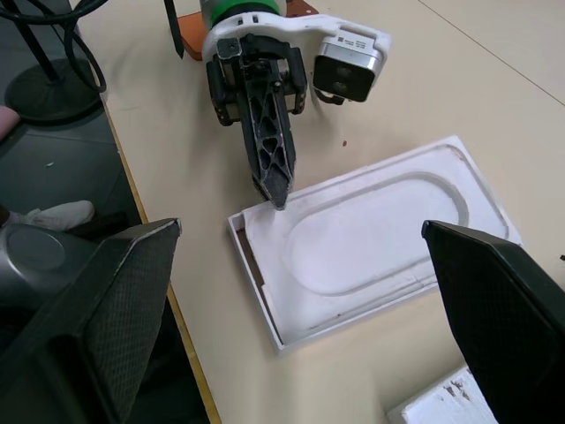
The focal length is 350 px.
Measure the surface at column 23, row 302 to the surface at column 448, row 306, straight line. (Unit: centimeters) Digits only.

38.6

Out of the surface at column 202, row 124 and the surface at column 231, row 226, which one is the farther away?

surface at column 202, row 124

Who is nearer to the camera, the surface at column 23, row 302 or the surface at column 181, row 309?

surface at column 181, row 309

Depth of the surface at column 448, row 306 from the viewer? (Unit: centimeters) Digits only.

8.7

